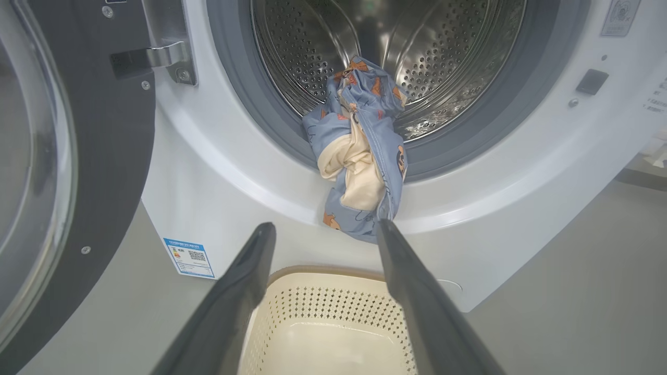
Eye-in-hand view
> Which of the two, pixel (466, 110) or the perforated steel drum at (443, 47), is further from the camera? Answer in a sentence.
The farther one is the perforated steel drum at (443, 47).
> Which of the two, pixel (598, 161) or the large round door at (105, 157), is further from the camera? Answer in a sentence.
The farther one is pixel (598, 161).
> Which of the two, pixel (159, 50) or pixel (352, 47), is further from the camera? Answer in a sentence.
The farther one is pixel (352, 47).
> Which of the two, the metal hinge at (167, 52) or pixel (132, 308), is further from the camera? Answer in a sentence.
The farther one is pixel (132, 308).
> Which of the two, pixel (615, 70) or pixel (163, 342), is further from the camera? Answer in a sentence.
The farther one is pixel (163, 342).
